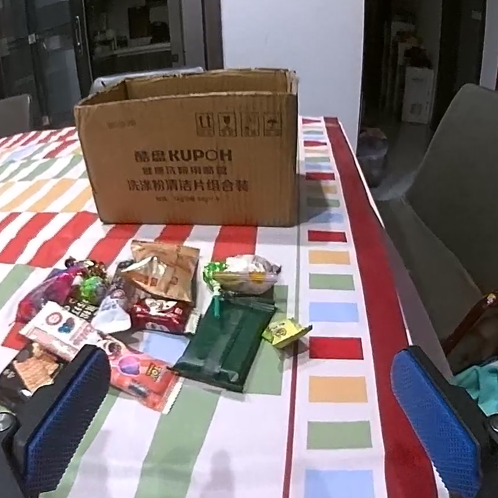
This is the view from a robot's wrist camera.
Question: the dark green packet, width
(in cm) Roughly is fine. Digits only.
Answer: 5

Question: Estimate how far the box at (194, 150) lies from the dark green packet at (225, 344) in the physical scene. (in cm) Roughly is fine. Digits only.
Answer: 19

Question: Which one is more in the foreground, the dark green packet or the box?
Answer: dark green packet

